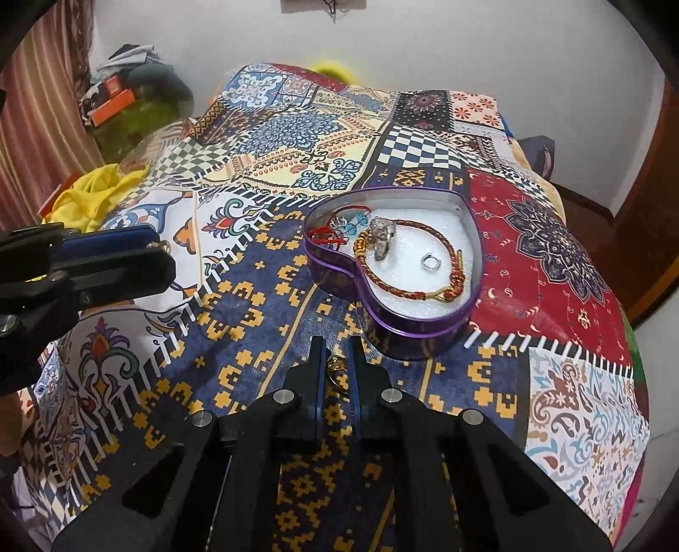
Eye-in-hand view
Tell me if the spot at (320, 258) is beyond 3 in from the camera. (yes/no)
yes

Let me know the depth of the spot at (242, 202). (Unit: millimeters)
about 213 mm

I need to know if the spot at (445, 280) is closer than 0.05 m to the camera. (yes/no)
no

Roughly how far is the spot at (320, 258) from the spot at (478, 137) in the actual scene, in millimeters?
about 533 mm

